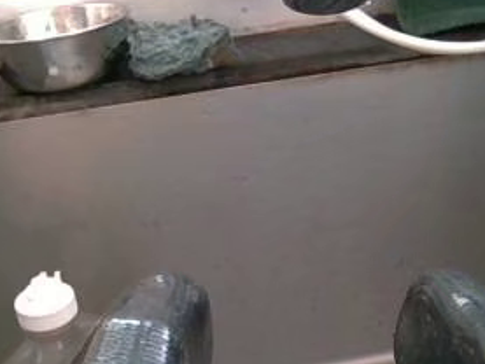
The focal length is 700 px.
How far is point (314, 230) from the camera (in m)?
0.450
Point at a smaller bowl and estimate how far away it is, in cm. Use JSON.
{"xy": [60, 48], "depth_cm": 36.6}
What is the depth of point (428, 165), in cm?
44.2
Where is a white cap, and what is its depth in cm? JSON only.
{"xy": [48, 301], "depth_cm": 33.5}
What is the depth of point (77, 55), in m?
0.374
